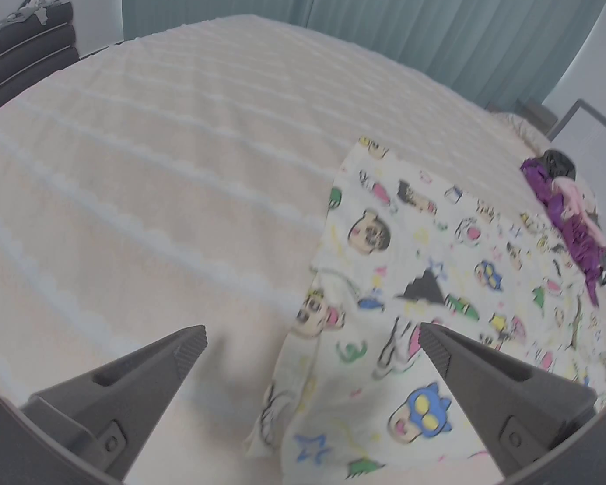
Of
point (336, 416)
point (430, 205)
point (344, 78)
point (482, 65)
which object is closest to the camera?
point (336, 416)

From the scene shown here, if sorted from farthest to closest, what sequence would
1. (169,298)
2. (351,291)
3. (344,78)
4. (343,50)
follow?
(343,50), (344,78), (351,291), (169,298)

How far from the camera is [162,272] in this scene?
150 millimetres

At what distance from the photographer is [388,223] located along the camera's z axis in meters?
0.217

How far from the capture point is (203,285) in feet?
0.508

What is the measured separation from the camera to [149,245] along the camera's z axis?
0.516 feet

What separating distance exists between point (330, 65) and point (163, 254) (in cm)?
63.0

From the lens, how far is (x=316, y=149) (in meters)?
0.270

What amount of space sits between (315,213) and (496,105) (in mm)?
1882

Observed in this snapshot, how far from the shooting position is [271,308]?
0.519 ft

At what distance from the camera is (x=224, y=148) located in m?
0.231

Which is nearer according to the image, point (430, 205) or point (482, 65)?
point (430, 205)

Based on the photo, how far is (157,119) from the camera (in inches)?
9.13

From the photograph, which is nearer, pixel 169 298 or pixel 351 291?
pixel 169 298

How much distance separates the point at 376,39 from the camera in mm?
989

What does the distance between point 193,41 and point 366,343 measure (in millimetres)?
742

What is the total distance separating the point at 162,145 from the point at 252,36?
0.630m

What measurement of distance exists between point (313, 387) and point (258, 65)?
53.9 cm

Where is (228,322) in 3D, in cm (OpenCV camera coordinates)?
(-5.0, 5.4, 14.6)

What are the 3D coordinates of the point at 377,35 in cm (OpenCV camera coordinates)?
(43.5, -120.8, 96.9)

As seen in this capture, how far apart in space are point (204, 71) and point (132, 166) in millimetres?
274

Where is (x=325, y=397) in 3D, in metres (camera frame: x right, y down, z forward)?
(0.012, 0.090, 0.119)

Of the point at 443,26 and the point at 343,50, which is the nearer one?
the point at 343,50
